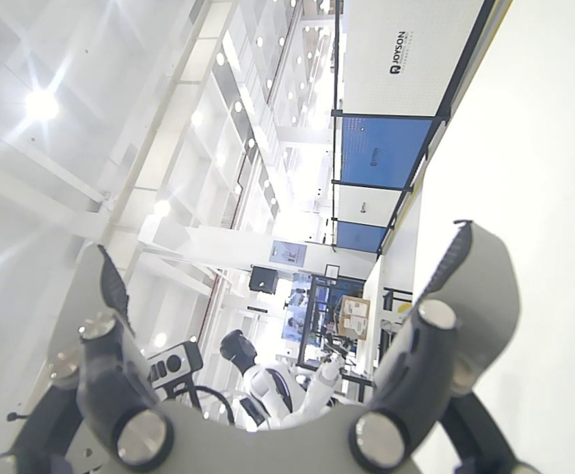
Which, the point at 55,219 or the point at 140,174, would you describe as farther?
the point at 140,174

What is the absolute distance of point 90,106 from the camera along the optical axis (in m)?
5.75

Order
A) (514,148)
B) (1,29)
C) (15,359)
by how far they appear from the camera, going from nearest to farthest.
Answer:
(514,148), (1,29), (15,359)

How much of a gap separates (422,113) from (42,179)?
609.5 centimetres

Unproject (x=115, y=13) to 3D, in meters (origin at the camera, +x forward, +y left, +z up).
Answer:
(5.914, 3.498, 4.585)

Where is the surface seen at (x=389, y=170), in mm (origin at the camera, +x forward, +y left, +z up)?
(3778, -1249, 821)

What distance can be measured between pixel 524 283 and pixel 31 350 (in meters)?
7.37

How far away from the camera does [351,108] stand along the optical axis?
3.06m

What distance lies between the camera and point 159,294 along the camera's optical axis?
7194 mm

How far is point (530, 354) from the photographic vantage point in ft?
0.83

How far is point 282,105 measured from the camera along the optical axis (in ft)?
29.04

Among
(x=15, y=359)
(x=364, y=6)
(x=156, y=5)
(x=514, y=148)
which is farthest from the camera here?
(x=156, y=5)

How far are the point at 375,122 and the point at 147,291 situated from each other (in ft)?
19.66

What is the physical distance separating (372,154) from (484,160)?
336.4 cm

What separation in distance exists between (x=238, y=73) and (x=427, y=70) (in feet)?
21.79

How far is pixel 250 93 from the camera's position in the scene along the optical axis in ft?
27.39

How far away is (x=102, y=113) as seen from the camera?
19.768 feet

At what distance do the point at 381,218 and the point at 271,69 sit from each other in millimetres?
6616

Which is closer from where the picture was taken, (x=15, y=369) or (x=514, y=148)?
(x=514, y=148)

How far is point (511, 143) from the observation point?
1.092 feet

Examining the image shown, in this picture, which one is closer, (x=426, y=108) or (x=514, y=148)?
(x=514, y=148)

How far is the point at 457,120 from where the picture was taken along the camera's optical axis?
21.64 inches

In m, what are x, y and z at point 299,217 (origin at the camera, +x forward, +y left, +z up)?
(8.532, -0.383, 0.568)
